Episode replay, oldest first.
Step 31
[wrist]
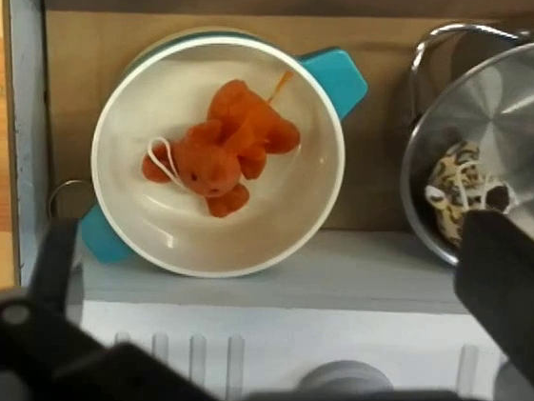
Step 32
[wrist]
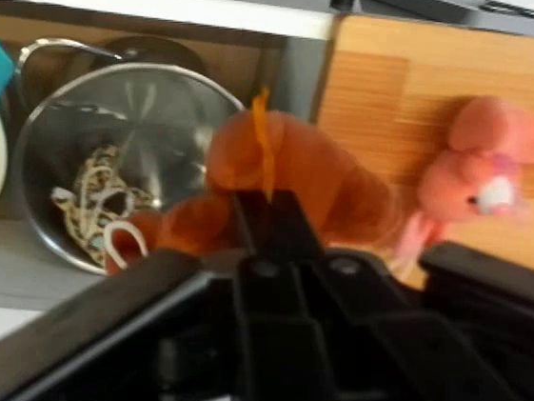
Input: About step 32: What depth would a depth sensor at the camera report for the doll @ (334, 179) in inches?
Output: 7 inches
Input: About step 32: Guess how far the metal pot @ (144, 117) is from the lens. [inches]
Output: 15 inches
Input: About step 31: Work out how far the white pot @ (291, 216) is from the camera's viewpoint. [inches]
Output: 14 inches
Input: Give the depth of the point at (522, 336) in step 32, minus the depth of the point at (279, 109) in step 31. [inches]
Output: -10 inches
